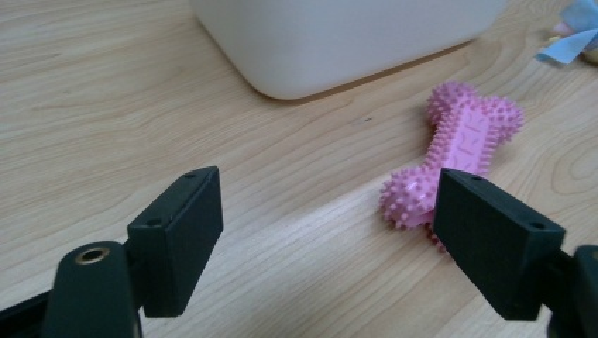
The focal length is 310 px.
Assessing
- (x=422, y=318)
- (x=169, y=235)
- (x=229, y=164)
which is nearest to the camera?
(x=169, y=235)

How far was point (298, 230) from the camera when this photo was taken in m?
0.163

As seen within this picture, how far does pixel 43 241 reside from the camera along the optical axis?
148 mm

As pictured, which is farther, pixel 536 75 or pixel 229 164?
pixel 536 75

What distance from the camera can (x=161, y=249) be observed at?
0.065 metres

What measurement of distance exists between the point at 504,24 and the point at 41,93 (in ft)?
1.361

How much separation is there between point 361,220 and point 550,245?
4.21 inches

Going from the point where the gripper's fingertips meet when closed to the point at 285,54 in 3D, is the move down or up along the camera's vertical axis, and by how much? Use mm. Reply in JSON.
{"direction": "up", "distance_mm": 74}

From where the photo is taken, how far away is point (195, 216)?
0.078 m

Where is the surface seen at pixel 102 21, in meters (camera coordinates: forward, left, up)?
(0.260, 0.169, 0.126)

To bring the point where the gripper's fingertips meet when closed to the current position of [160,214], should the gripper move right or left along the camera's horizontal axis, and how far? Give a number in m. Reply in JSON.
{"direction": "left", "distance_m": 0.041}

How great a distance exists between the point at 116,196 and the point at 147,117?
0.194 ft

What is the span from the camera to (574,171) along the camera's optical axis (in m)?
0.200

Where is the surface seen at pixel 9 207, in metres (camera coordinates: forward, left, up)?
(0.156, 0.148, -0.020)

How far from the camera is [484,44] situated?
28.9 cm

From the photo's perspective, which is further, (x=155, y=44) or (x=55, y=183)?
(x=155, y=44)

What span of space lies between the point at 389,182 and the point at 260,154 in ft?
0.259

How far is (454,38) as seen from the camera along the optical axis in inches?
9.88

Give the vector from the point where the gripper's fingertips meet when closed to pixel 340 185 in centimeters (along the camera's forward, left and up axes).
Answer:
(6.8, -1.5, -0.2)

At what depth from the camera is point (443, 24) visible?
225 mm

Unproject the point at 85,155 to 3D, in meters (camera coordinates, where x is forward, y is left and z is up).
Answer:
(0.177, 0.125, 0.008)

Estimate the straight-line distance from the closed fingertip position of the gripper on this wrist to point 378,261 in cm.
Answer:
6.4

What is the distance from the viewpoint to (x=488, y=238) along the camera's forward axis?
0.074m

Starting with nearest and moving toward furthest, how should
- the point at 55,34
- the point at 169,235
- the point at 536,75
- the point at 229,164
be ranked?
the point at 169,235 → the point at 229,164 → the point at 55,34 → the point at 536,75

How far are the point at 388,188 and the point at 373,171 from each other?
30 mm

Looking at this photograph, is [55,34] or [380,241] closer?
[380,241]

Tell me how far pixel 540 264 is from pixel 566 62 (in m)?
0.297
